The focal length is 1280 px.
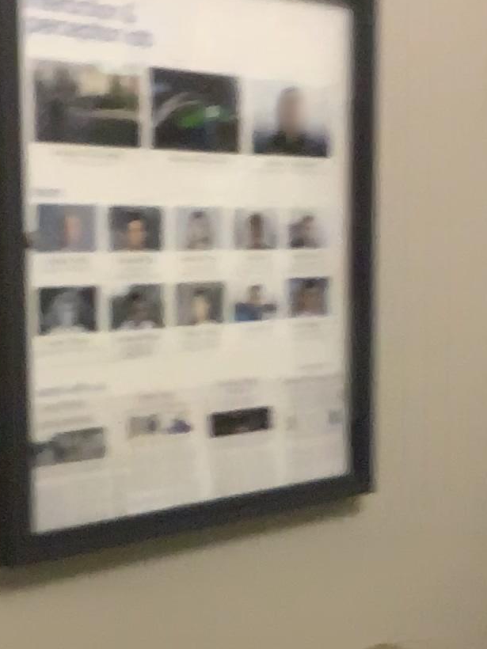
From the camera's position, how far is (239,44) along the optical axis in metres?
2.56

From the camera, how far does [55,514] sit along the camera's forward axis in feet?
7.50

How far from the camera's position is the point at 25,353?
223cm

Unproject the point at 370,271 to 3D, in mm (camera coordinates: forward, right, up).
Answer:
(2875, 283, 120)

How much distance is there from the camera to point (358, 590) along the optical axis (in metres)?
2.91

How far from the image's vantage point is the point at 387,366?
2941 mm

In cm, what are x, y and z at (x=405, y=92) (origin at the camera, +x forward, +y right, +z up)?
(295, 37, 53)

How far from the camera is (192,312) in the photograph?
2500mm

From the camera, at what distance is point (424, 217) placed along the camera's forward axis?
302 centimetres

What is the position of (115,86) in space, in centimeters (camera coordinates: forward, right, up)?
(235, -24, 44)

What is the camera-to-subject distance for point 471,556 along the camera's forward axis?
3.21 m

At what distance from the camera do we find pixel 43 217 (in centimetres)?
225
